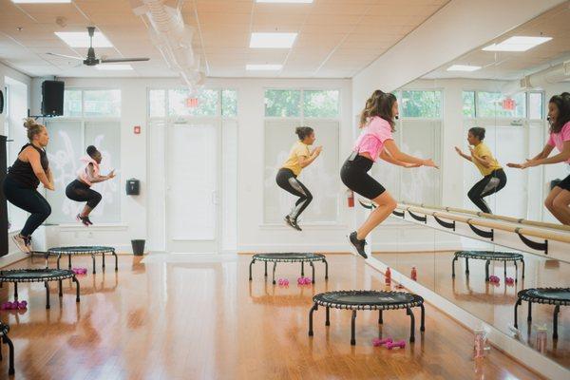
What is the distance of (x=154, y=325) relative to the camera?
6.50 metres

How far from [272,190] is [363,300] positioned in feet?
22.3

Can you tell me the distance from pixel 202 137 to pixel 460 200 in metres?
6.71

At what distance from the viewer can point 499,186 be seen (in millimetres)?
5891

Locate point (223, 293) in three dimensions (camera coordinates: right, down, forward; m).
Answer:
(-0.76, 1.28, 8.31)

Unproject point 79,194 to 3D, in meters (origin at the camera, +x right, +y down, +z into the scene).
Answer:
(-2.70, 0.06, 8.80)

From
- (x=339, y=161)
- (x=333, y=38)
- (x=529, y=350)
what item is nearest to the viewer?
(x=529, y=350)

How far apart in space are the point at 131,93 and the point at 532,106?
344 inches

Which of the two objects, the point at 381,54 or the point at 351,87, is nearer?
the point at 381,54

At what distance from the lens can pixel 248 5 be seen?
7.23 m

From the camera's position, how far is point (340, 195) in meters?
12.7

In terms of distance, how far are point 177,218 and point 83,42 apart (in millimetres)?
4255

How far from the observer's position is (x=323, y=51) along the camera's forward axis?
394 inches

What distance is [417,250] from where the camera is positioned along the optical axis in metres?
8.45

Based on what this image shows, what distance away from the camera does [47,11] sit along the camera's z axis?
753cm

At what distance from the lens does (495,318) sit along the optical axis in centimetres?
582

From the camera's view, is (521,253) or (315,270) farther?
(315,270)

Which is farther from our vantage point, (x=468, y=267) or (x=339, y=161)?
(x=339, y=161)

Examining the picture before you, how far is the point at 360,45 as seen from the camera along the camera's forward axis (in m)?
9.42

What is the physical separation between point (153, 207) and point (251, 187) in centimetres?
187

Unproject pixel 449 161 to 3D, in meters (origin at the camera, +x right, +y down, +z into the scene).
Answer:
(1.78, -0.31, 7.24)

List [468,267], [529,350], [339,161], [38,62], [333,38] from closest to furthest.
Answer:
[529,350] → [468,267] → [333,38] → [38,62] → [339,161]

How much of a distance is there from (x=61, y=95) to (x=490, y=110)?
26.2 ft
